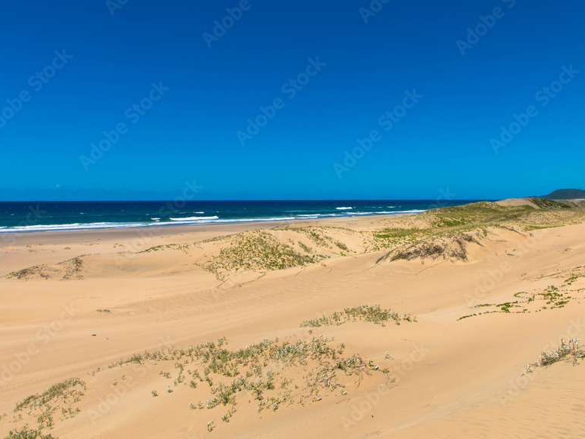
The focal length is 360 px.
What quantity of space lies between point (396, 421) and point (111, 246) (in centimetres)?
3305

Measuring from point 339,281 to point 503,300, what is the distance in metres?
7.55

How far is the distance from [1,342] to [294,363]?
10030 mm

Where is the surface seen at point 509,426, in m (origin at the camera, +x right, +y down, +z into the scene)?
(2.46, 2.34, 3.81)

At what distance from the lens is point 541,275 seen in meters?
13.7

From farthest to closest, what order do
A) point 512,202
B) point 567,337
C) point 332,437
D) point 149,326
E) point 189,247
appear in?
1. point 512,202
2. point 189,247
3. point 149,326
4. point 567,337
5. point 332,437

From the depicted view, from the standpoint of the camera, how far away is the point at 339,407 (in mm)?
5672

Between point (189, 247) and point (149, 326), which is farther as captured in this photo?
point (189, 247)

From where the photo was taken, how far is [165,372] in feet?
26.5

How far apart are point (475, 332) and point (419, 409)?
444cm

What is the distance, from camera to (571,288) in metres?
10.8

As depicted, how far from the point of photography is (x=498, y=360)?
679cm

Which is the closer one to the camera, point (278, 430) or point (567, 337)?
point (278, 430)

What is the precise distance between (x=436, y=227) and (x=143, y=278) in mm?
31111

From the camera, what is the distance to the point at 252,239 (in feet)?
84.3

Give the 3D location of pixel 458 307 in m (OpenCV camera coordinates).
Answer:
(5.85, 3.09, 12.01)

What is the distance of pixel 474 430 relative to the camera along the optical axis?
3.89m

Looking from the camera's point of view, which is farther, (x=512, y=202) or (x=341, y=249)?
(x=512, y=202)

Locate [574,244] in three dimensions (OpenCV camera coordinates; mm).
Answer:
(14793, 1337, 17360)

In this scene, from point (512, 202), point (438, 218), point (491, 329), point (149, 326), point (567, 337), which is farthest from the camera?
point (512, 202)

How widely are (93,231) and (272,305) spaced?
44754mm

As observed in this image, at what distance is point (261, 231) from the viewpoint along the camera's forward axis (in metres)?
27.5

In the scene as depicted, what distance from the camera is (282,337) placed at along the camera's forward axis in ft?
29.3
